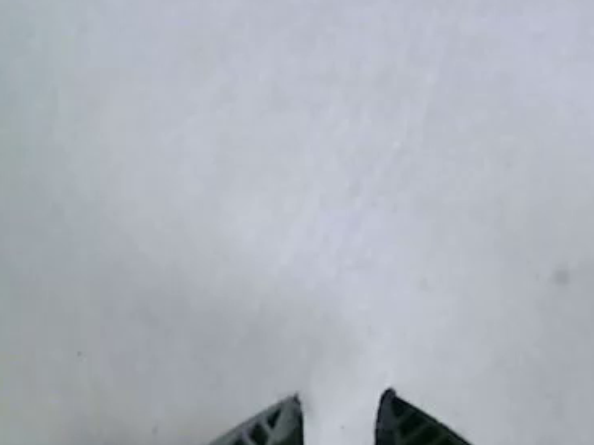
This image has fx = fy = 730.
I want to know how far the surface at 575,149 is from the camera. approximately 7.5 inches
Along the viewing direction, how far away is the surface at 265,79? approximately 7.4 inches
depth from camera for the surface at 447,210 approximately 7.1 inches
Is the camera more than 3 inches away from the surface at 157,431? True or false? true
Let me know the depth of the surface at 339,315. approximately 6.5 inches
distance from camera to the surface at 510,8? approximately 8.1 inches
